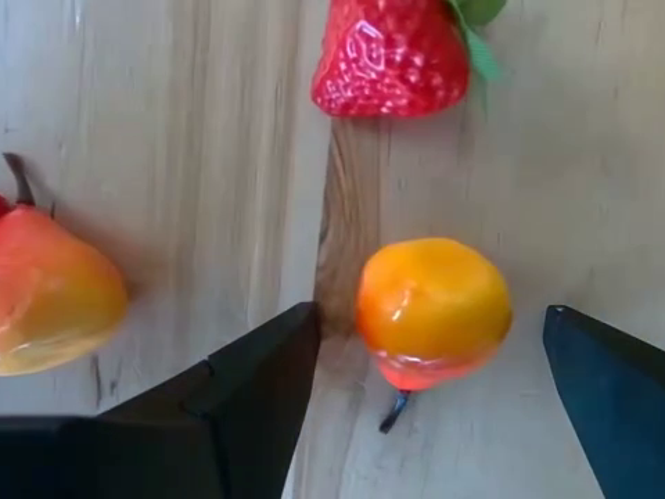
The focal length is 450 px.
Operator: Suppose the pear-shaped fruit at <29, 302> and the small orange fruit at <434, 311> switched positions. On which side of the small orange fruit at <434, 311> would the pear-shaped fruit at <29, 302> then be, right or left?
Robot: Right
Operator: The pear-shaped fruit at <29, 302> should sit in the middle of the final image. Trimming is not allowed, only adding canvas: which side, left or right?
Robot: Left
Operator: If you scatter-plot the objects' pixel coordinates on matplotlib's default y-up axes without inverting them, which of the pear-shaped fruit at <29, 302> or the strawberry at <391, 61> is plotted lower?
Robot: The strawberry
